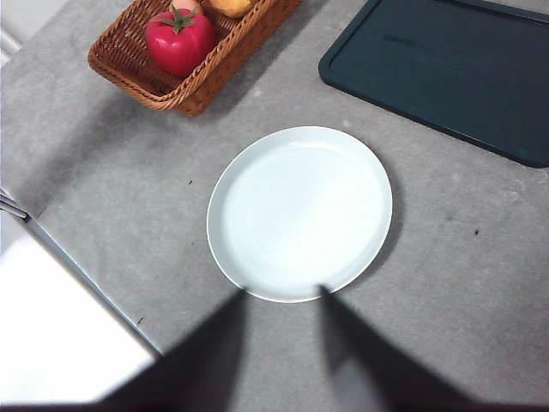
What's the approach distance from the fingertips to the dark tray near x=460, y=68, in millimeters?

That'd be 318 mm.

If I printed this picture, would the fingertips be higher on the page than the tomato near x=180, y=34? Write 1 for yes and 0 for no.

0.

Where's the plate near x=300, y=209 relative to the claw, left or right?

Right, no doubt.

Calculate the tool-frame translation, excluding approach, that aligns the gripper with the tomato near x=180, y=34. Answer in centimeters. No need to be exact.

Aligning the claw with the tomato near x=180, y=34 in the gripper frame takes 12 cm to the left and 9 cm up.

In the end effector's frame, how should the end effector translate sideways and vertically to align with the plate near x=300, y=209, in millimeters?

To line the gripper up with the plate near x=300, y=209 in its own frame, it should move 19 mm to the right and 73 mm down.

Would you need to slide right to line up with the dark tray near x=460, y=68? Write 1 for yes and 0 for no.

1

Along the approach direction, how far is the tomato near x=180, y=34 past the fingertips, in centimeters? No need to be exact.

Looks like 39 cm.

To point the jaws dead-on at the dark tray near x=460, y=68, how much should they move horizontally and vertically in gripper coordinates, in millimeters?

Move the gripper 183 mm to the right and 58 mm up.

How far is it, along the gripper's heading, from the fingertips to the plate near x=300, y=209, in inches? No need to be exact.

Approximately 10 in.

